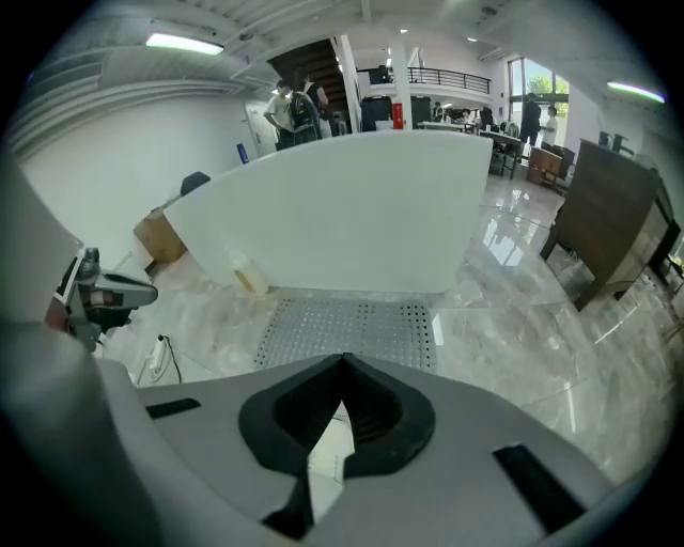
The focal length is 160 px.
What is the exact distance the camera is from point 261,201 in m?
0.468

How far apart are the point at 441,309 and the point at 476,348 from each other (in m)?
0.193

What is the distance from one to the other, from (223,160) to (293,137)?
227.9 centimetres

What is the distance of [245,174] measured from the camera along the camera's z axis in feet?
1.332

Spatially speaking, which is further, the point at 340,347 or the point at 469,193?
the point at 340,347

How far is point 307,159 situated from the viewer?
35.9 cm

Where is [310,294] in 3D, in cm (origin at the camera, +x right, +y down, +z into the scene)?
(-14.8, 9.2, 72.8)

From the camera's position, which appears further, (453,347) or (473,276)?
(473,276)

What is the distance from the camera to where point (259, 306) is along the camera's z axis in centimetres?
73.2

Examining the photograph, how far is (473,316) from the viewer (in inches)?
20.09

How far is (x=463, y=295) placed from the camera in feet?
1.916

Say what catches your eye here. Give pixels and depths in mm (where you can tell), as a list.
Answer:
- mat (348, 330): 578 mm
- dark cabinet (616, 220)

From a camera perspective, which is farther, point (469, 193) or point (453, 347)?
point (453, 347)

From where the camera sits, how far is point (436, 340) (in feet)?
1.604

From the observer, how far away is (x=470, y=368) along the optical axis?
15.59 inches

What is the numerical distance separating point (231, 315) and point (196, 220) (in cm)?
49.5

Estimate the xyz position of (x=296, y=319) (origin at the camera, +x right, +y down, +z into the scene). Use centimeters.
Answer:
(-19.2, 19.0, 64.4)

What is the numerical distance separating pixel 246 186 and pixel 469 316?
91.4 centimetres
